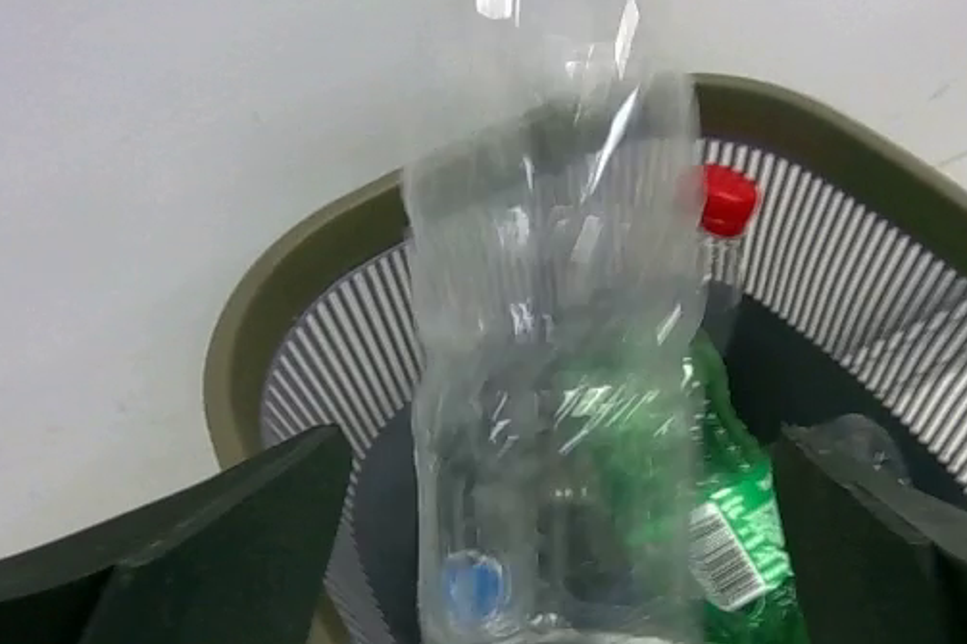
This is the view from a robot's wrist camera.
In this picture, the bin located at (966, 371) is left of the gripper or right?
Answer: right
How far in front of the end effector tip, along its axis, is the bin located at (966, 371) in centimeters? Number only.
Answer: 9.4
